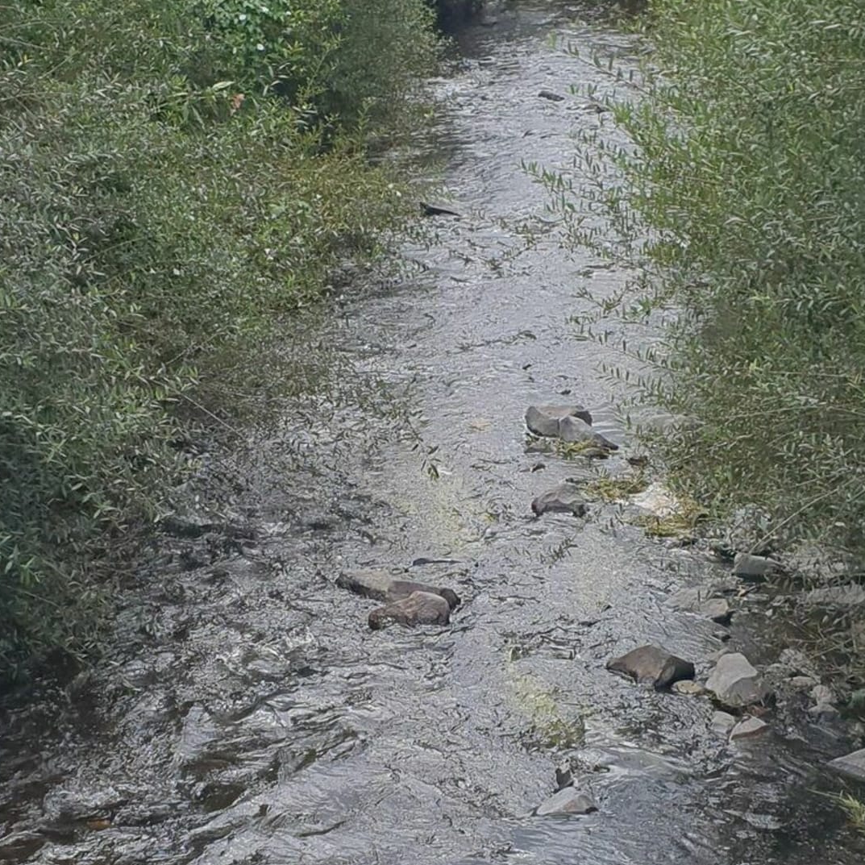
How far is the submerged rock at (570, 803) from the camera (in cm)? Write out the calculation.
Edge pixels: (536, 808), (597, 806)
Real size: about 32.2 cm
Apparent size = sqrt((597 - 536)^2 + (808 - 806)^2) = 61 px
Focal length: about 1480 px
Distance = focal length * real size / apparent size = 1480 * 32.2 / 61 = 781.2 cm
